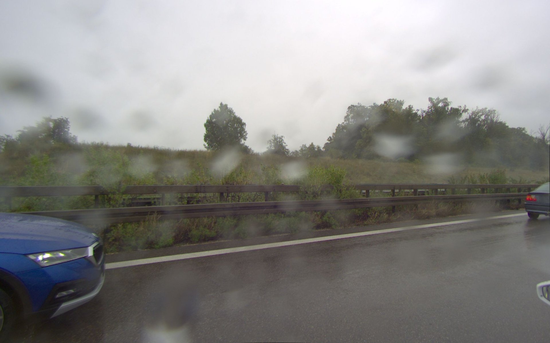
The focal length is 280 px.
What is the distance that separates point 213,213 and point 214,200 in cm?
138

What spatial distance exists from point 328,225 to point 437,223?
11.2ft

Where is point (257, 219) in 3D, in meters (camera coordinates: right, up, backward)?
(-0.49, -1.11, -7.03)

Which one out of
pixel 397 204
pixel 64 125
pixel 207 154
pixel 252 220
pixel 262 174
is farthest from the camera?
pixel 64 125

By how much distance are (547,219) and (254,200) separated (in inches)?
402

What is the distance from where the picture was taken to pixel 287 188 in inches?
313

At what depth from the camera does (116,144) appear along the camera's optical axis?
3397cm

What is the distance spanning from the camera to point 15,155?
27186 mm

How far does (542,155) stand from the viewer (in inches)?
389

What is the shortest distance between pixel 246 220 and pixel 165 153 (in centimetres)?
3121

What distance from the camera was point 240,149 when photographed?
139 feet

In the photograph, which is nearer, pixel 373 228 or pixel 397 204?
pixel 373 228

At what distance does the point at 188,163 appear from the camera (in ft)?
113

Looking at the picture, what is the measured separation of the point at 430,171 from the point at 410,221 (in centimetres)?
5490

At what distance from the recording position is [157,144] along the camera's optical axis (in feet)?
118

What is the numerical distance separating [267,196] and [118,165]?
3.73 meters

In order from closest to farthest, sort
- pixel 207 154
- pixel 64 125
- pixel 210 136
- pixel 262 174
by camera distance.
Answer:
pixel 262 174 → pixel 207 154 → pixel 210 136 → pixel 64 125

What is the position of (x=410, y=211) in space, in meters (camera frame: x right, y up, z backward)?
(4.85, -1.34, -10.28)

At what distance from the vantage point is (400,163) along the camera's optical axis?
191 ft

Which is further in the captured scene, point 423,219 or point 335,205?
point 423,219

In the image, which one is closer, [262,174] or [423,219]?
[262,174]

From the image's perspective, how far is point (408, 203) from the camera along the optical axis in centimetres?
1187

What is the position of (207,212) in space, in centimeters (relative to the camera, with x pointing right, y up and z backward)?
(-163, -88, -664)
